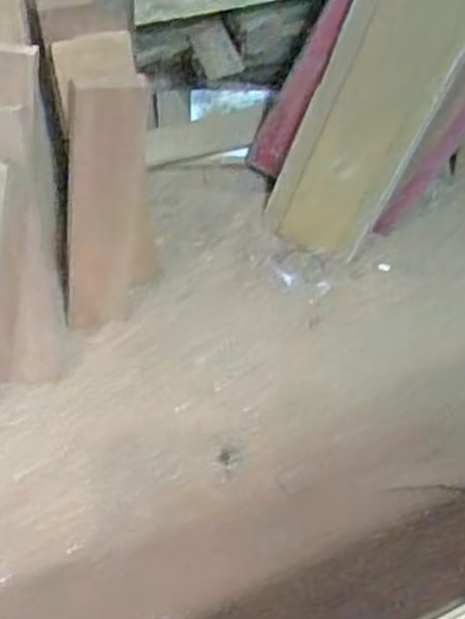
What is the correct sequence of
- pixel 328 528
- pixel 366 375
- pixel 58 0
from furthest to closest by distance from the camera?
pixel 366 375
pixel 328 528
pixel 58 0

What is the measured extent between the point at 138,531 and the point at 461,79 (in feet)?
2.839

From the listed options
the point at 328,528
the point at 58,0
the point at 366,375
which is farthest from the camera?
the point at 366,375

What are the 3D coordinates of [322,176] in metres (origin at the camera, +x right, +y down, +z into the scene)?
(0.149, -0.221, 1.386)

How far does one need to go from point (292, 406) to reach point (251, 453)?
111mm

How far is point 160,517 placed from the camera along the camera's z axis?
4.065 feet

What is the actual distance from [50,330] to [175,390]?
0.774ft

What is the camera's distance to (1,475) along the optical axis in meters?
1.259

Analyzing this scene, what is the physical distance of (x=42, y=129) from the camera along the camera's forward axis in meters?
1.148

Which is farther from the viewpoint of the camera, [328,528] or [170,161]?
[170,161]

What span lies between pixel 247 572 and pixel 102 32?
2.681ft

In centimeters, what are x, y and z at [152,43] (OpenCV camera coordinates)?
(-12.5, -40.0, 124.1)

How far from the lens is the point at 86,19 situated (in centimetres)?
110.1

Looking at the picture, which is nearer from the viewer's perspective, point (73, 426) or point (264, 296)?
point (73, 426)

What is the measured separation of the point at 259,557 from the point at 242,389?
28.9cm

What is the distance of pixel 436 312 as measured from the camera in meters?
1.396

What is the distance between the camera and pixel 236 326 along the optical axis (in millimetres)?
1409

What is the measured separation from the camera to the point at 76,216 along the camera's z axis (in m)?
1.246

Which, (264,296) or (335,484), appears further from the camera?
(264,296)

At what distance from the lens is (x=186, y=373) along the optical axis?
134.4cm

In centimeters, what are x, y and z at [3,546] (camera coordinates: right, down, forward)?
(-37.2, 38.6, 121.6)

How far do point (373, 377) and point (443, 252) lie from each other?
24.6 cm

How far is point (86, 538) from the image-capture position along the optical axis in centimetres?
122.3
